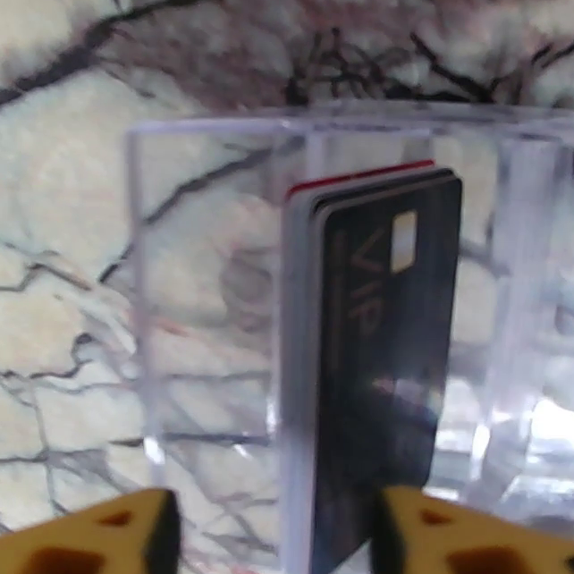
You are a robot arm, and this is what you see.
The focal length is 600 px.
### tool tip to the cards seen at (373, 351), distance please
3.7 centimetres

